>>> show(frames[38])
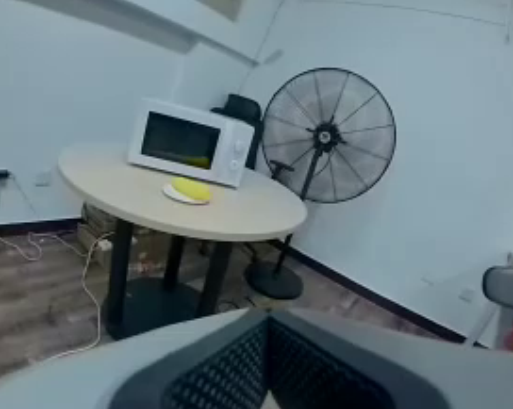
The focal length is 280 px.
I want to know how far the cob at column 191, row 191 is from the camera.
The distance from the camera to the cob at column 191, row 191 is 88 cm.
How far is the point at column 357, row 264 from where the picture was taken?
The z-distance from the camera to the point at column 357, row 264 is 206 cm.
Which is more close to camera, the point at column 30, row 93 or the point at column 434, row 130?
Depth-wise, of the point at column 30, row 93 and the point at column 434, row 130, the nearer is the point at column 30, row 93.
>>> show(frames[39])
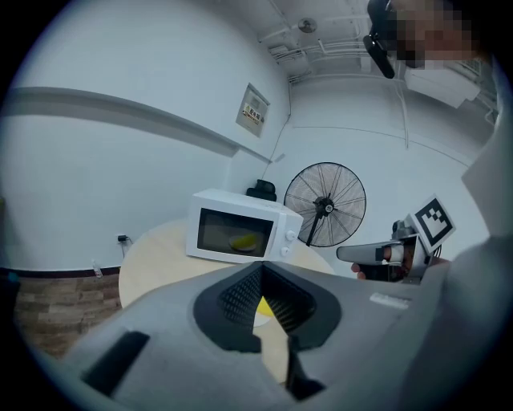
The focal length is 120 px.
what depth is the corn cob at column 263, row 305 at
The camera's distance to the corn cob at column 263, row 305 comes out to 28 cm.
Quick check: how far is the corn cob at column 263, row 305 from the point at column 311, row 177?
A string stretched from the corn cob at column 263, row 305 to the point at column 311, row 177 would measure 99 cm.
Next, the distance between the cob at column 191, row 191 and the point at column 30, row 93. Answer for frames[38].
distance from the cob at column 191, row 191 to the point at column 30, row 93 is roughly 120 cm
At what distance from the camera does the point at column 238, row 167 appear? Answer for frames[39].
The point at column 238, row 167 lies at roughly 146 cm from the camera.
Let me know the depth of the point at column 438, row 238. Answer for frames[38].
Looking through the camera, the point at column 438, row 238 is about 171 cm away.
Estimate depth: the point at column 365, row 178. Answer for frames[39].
The camera sees the point at column 365, row 178 at a depth of 115 cm.
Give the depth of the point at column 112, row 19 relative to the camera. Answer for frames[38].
The point at column 112, row 19 sits 137 cm from the camera.
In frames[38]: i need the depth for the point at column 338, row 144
The point at column 338, row 144 is at a depth of 160 cm.
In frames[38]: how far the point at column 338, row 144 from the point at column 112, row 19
Taking depth into account, the point at column 338, row 144 and the point at column 112, row 19 are 154 cm apart.
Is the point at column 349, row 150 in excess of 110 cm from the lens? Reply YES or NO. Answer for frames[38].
YES
